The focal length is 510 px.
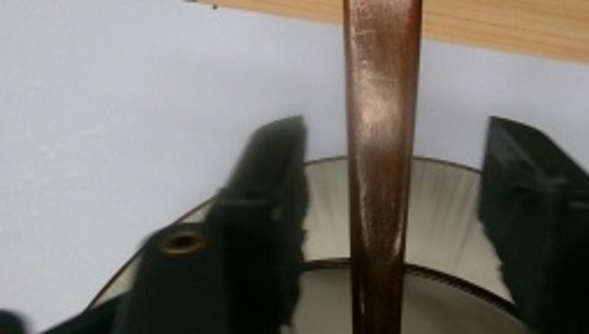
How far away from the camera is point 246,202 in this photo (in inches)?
2.96

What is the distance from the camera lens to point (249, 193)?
77 millimetres

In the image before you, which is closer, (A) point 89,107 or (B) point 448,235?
(B) point 448,235

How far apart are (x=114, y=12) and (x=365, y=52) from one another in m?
0.197

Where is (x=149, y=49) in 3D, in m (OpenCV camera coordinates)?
(-0.064, -0.053, 0.230)

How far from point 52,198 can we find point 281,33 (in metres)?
0.114

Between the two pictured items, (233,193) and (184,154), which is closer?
(233,193)

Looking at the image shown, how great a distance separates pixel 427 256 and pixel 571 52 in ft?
0.482

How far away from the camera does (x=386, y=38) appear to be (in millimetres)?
78

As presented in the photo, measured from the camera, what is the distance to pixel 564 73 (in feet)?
0.649

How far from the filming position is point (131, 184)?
201mm

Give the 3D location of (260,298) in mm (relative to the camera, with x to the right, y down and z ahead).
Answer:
(-5, 20, 78)

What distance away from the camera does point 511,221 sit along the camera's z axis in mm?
85

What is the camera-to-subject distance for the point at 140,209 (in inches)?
7.72

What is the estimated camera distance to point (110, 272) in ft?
0.613

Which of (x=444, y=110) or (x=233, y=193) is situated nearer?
(x=233, y=193)

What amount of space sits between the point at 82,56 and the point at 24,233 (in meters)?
0.082

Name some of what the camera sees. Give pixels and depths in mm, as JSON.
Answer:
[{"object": "brown wooden spoon", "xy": [381, 80], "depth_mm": 79}]
